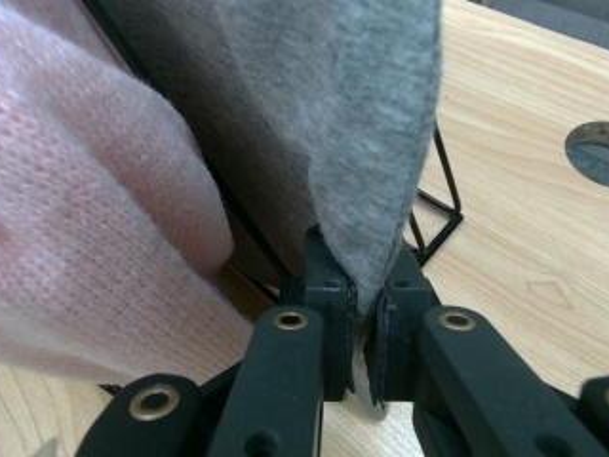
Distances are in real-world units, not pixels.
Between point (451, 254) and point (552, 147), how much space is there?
3.73 inches

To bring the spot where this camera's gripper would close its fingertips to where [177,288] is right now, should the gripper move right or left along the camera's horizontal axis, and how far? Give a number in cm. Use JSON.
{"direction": "left", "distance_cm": 3.3}

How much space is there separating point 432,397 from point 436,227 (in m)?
0.152

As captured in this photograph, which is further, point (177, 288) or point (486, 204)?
point (486, 204)

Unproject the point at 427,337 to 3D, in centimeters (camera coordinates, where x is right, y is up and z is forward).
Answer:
(2.1, -1.8, 6.9)

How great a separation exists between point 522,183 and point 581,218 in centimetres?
3.3

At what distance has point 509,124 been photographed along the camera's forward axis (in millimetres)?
243

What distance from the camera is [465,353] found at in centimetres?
6.2

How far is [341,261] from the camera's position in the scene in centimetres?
8.6

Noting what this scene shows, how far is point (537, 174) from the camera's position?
8.77 inches

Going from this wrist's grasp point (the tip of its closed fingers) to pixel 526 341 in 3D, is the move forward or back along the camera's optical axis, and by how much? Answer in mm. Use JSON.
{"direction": "forward", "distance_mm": 66}

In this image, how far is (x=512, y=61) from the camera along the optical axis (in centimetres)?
27.1

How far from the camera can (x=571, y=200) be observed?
212 mm

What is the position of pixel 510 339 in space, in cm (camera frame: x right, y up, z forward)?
(9.1, -4.9, 17.9)

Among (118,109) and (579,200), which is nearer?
(118,109)

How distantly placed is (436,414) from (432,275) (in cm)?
13.6

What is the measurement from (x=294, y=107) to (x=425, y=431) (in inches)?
2.50

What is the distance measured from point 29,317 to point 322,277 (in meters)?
0.049

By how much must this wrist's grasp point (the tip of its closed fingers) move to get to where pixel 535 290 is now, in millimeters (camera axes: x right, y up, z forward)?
(96, -22, 77)

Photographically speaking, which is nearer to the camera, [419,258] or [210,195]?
[210,195]

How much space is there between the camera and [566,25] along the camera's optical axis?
3.827 ft

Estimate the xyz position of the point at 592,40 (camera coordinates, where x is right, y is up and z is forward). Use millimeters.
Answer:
(802, 522, 1120)

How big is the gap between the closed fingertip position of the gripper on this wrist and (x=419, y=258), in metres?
0.101

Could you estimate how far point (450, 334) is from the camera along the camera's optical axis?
0.067m

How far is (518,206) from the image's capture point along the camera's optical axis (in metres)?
0.213
